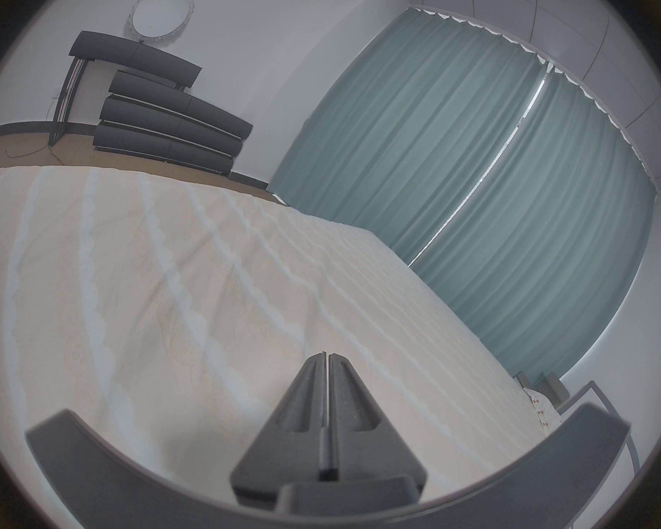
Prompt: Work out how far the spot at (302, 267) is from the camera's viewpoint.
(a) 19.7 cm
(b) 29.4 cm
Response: (b) 29.4 cm

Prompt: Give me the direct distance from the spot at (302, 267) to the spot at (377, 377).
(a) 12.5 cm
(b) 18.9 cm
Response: (b) 18.9 cm

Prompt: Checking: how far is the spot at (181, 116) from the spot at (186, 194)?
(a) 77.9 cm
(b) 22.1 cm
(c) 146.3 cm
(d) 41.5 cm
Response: (c) 146.3 cm

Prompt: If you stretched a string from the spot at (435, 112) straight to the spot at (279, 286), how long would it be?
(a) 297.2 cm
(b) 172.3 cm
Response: (b) 172.3 cm

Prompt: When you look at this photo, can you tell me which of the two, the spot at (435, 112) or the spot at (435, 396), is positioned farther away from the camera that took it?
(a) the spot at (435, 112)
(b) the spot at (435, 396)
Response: (a) the spot at (435, 112)

